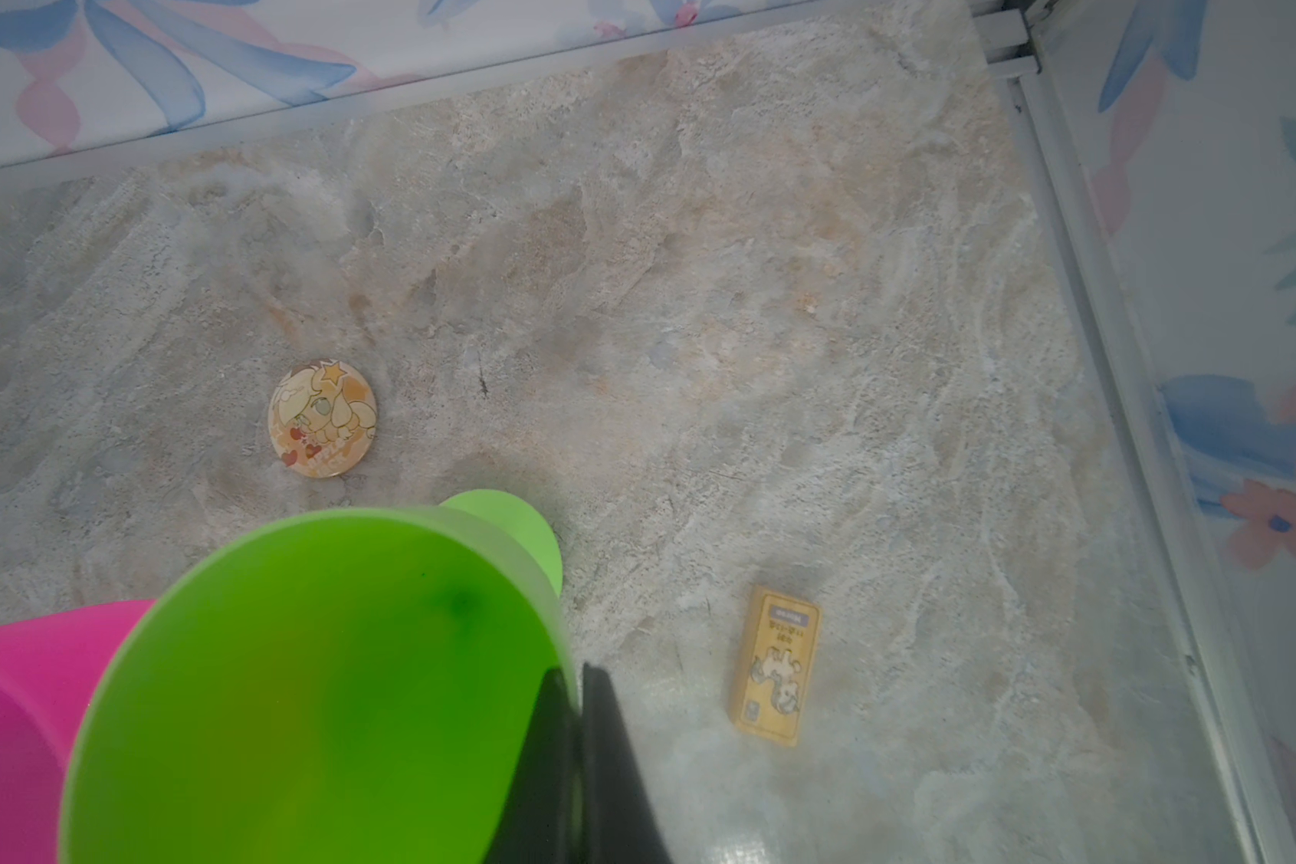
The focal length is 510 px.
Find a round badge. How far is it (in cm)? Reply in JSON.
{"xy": [320, 412], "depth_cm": 26.7}
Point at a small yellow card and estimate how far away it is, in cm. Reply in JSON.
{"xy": [780, 635], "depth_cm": 23.9}
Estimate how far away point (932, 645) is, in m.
0.250
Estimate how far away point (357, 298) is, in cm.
28.1
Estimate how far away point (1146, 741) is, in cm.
24.2
